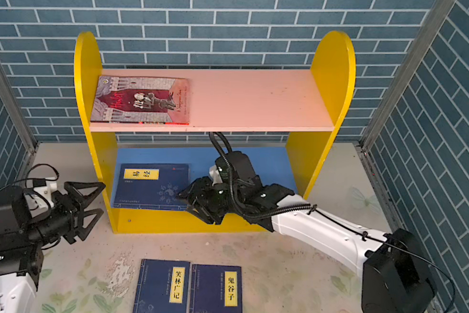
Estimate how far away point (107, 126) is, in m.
0.701
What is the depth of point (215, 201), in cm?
75.6
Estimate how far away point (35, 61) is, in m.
1.040
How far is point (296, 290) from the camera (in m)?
0.911
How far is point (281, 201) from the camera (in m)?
0.629
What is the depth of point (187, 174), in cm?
94.2
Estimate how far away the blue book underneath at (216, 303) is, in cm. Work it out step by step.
Edge pixels: (189, 303), (244, 303)
Physical span ≈ 13.4 cm
Span in pixels = 244 - 189 = 55 px
Focal length ≈ 350 px
Depth = focal length × physical span / span in pixels = 350 × 13.4 / 55 = 85.3 cm
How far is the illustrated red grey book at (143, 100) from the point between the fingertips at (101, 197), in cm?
22.5
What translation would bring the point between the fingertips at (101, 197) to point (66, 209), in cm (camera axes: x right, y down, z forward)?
-4.0, 1.5, -10.4
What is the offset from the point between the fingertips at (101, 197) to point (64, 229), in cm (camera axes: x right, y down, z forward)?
-5.0, 5.6, -8.4
